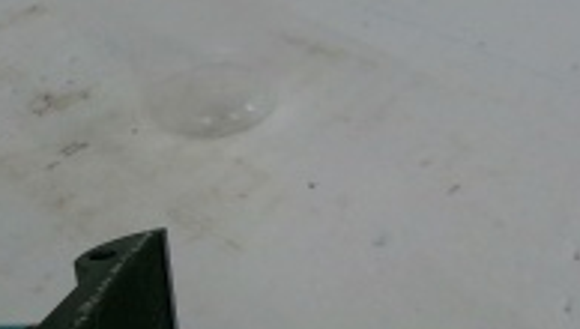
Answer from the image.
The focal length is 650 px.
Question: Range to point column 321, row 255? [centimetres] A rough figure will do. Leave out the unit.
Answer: 18

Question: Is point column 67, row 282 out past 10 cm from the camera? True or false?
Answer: True

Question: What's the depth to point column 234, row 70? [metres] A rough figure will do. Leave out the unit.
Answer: 0.22

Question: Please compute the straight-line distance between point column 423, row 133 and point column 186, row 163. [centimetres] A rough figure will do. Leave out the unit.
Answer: 8

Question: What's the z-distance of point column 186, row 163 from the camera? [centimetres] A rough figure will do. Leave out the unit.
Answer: 22

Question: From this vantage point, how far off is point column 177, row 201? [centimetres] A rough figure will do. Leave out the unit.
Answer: 20

